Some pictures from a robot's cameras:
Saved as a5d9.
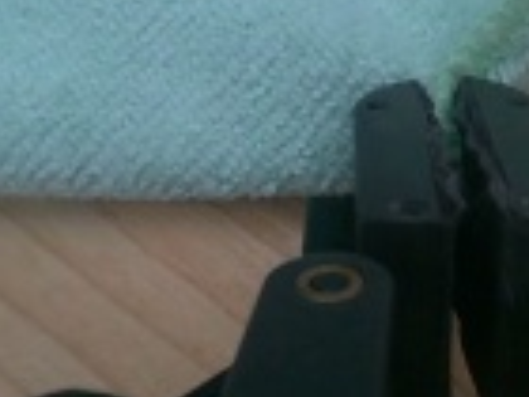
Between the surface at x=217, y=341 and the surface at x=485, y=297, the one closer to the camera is the surface at x=485, y=297.
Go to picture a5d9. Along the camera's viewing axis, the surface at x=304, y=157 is 100 millimetres out.
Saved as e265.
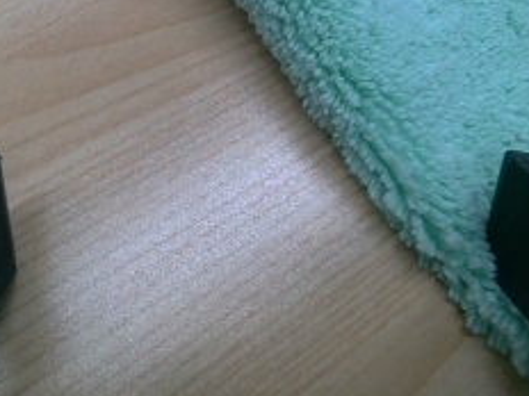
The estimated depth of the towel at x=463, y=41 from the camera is 104 millimetres.
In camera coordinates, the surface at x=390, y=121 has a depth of 94 millimetres.
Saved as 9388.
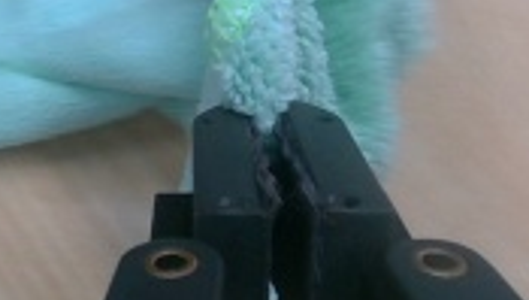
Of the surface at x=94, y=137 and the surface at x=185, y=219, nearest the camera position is the surface at x=185, y=219.
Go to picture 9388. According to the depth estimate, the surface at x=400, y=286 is 69 millimetres from the camera.
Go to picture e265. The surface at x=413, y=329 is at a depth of 97 millimetres.
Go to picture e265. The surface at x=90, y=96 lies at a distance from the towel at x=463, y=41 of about 80 millimetres.
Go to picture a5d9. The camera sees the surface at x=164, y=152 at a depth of 104 millimetres.
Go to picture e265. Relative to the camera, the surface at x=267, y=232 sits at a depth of 101 millimetres.
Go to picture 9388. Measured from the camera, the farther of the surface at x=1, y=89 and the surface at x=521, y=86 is the surface at x=521, y=86.
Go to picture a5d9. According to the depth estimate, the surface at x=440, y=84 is 100 millimetres from the camera.
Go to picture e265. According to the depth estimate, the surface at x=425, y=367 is 95 millimetres from the camera.
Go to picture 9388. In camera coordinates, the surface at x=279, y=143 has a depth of 107 millimetres.
